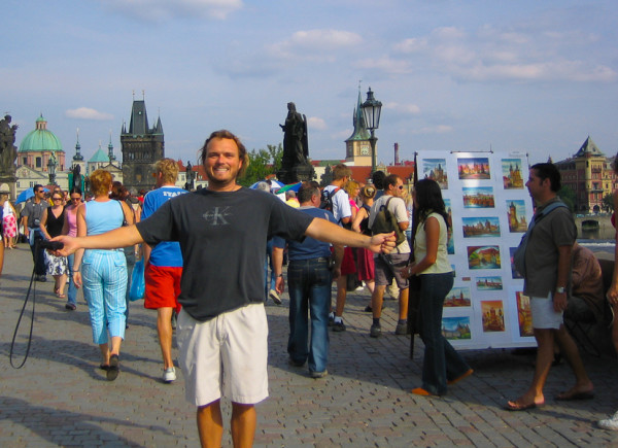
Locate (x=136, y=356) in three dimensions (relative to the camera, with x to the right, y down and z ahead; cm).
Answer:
(-181, 140, 796)

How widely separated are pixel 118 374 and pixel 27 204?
549 inches

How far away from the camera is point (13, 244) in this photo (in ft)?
86.4

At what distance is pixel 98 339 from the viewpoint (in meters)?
7.09

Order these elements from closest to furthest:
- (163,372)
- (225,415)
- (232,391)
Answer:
1. (232,391)
2. (225,415)
3. (163,372)

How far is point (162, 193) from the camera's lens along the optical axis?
6.84 m

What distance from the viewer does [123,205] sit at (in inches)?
297

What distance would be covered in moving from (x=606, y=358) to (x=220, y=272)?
16.3 ft

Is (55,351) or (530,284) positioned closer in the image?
(530,284)

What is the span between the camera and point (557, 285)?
219 inches

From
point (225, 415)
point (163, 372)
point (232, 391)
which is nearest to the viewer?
point (232, 391)

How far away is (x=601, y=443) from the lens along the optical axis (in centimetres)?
485

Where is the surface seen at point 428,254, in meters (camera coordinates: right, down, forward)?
(0.98, 0.25, 6.16)

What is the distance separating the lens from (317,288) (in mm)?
7230

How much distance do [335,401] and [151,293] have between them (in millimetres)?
1930

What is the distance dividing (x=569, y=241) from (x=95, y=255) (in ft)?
13.7

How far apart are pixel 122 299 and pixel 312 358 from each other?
1888 mm

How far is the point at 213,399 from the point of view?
3.93 m

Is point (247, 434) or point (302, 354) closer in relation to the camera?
point (247, 434)

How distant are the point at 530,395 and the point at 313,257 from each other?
8.01ft

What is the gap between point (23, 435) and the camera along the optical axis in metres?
5.13

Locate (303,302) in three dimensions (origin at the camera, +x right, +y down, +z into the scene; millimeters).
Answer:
(-55, 763, 7375)
